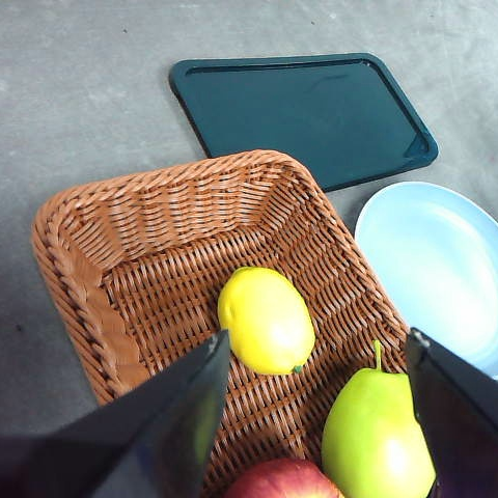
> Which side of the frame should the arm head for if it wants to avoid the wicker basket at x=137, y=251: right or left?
Right.
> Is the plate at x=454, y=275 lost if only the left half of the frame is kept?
Yes.
